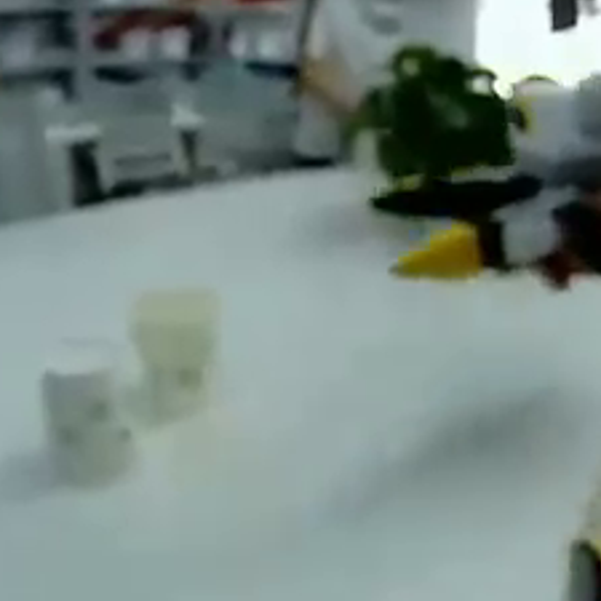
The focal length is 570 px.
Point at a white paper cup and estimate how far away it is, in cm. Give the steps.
Position in the image: (86, 428)
Edges: (71, 343), (98, 482)
Size in pixels = √((98 − 71)² + (482 − 343)²) = 142 px
True size ≈ 9.4 cm
Depth = focal length × true size ÷ size in pixels = 570 × 9.4 ÷ 142 = 37.7 cm
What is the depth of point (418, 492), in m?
0.342
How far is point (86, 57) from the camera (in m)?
4.801
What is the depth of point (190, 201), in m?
1.145
